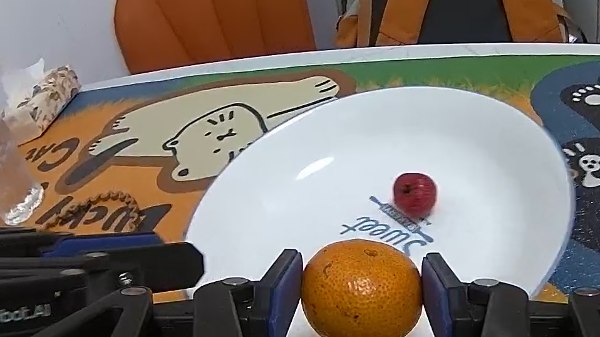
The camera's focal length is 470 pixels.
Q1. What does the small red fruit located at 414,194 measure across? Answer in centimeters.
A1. Best guess: 2.3 cm.

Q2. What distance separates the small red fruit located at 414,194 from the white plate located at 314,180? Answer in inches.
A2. Somewhere around 3.0 in.

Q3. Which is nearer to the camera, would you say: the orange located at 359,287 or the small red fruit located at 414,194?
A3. Closer: the orange

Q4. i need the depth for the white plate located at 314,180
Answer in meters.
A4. The depth is 0.298 m.

